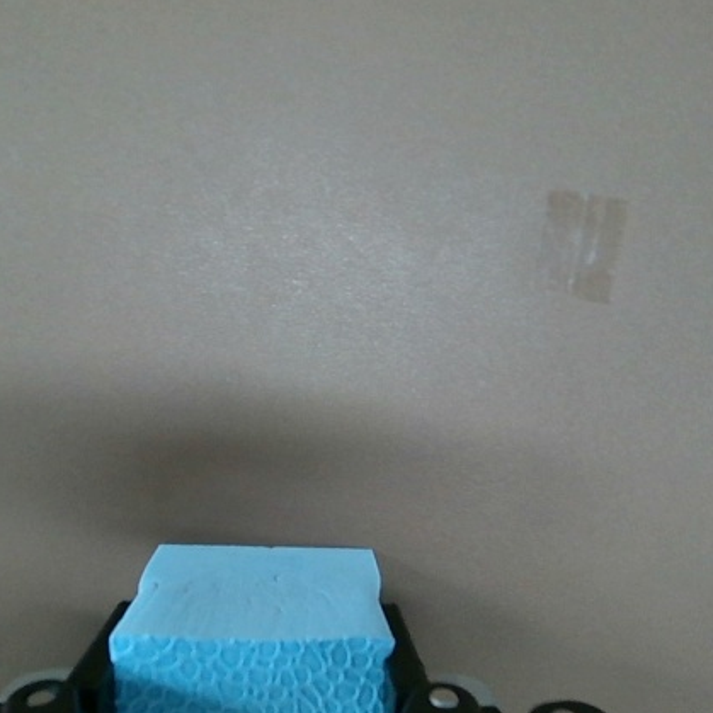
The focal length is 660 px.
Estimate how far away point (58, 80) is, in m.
0.165
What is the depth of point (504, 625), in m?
0.179
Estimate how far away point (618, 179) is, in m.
0.171
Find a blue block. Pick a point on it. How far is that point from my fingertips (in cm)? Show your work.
Where the fingertips would meet: at (258, 636), depth ≈ 16.4 cm
Blue block: at (250, 650), depth ≈ 12.9 cm
Forward = object depth − fingertip depth = 12.9 − 16.4 = -3.5 cm
Right of the fingertips ≈ 0.1 cm
Down from the fingertips ≈ -1.1 cm
Straight-line distance = √(forward² + right² + down²) = √((-3.5)² + 0.1² + (-1.1)²) = 3.7 cm
